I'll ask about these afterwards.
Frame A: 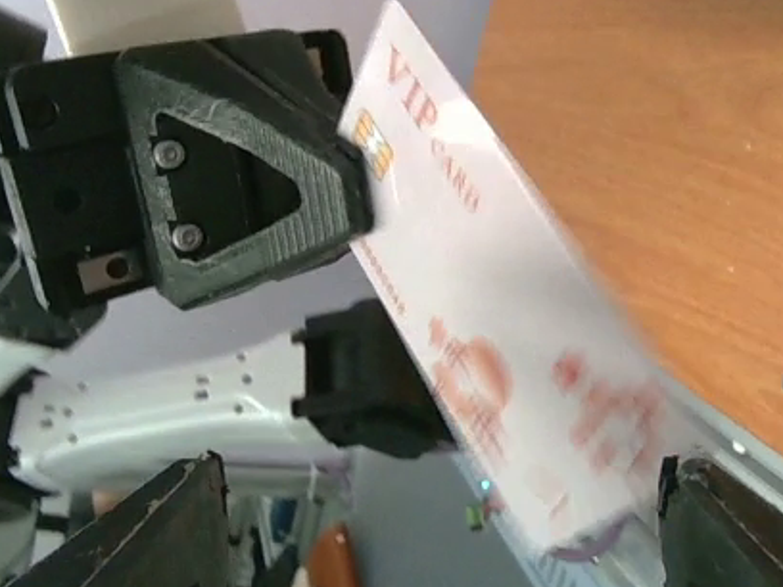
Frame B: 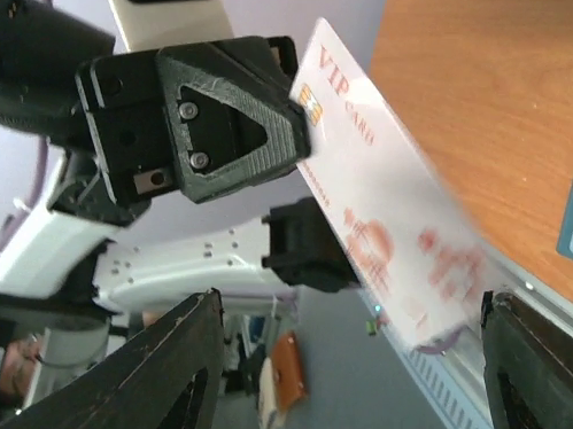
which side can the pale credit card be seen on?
right

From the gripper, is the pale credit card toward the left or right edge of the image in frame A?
right

